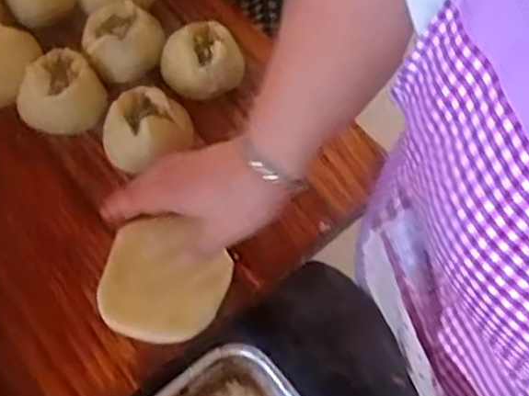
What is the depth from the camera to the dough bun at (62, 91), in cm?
64.6
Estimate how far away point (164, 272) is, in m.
0.56
